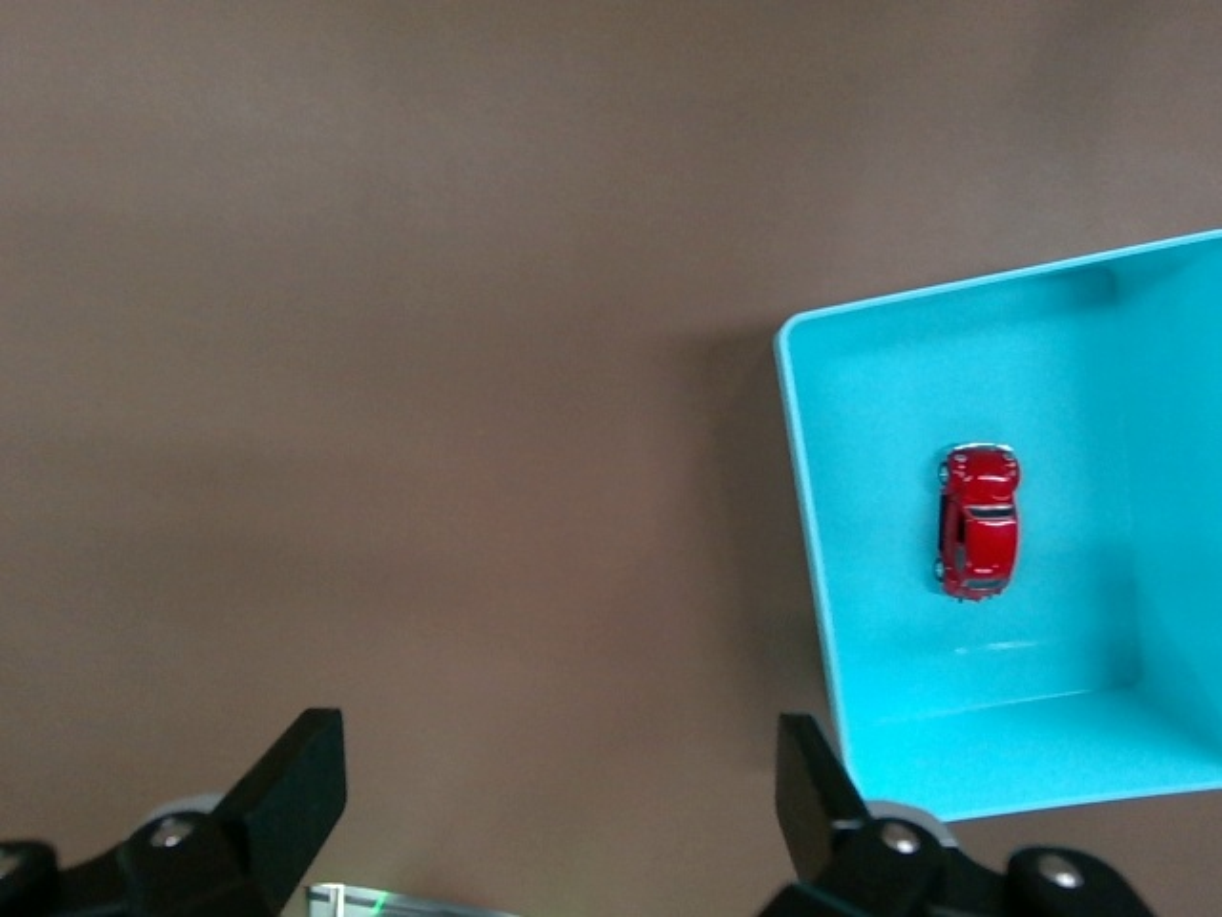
Operator: how long is the toy seen at (978, 520) actually, not in the image
(in centimeters)
Robot: 10.5 cm
